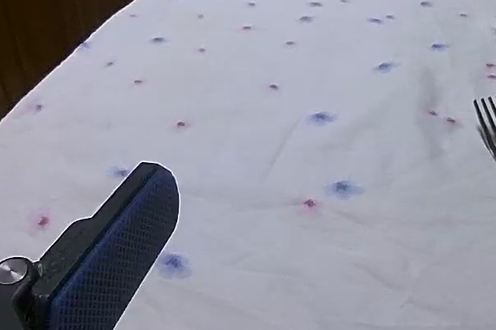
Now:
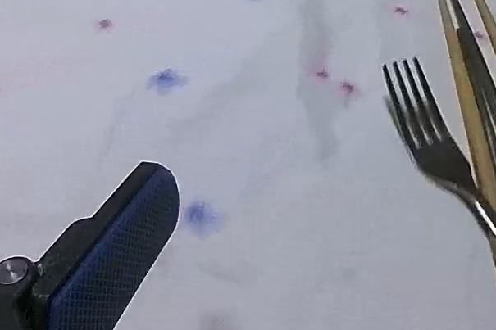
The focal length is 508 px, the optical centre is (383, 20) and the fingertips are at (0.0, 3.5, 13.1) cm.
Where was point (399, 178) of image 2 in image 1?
[488, 171]
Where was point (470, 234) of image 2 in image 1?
out of view
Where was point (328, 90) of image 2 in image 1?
[437, 122]
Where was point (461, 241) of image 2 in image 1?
out of view
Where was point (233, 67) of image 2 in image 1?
[367, 111]
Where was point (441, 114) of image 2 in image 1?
out of view
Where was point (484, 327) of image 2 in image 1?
out of view
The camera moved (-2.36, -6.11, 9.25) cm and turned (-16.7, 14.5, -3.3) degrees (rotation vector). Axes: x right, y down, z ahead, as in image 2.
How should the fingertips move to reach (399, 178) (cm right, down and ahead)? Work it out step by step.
In image 1: (488, 171)
Lens distortion: small
Without the rotation = (488, 171) rotated by (16.7, -14.5, 3.3) degrees = (351, 19)
Disparity in y = 19 - 178 = -159 px
Pixels from centre = 19 - 20 = -1 px
Depth = (focal length × move down - pixels from centre × move ahead) / disparity = (508 × (-6.11) - (-1) × 9.25) / (-159) = (-3103.88 - (-9.25)) / (-159) = -3094.63 / (-159) = 19.5 cm
Right of the camera ≈ 0.7 cm
Down from the camera ≈ 6.3 cm
From the fingertips = (right, down, depth) - fingertips = (0.7, 6.3, 19.5) - (0.0, 3.5, 13.1) = (0.7, 2.8, 6.4) cm
Is that point where the fingertips would close? no
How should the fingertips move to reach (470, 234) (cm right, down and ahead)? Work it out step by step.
In image 1: out of view, so can't triangulate
Depth by eye ≈ 18.4 cm
Right of the camera ≈ 3.4 cm
Down from the camera ≈ 8.4 cm
From the fingertips = (right, down, depth) - fingertips = (3.4, 8.4, 18.4) - (0.0, 3.5, 13.1) = (3.4, 4.9, 5.3) cm
Is that point where the fingertips would close? no
